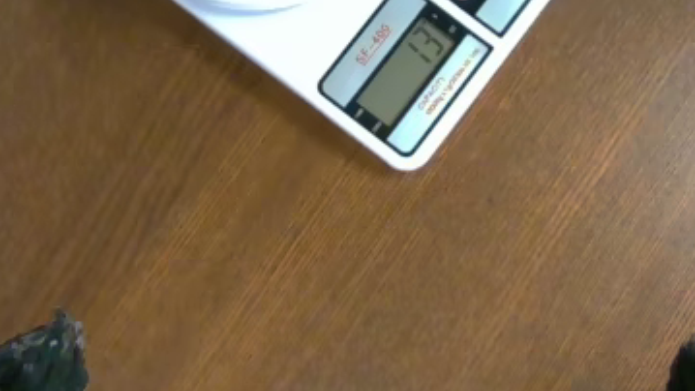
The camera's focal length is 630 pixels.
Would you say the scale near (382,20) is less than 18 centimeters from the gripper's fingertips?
no
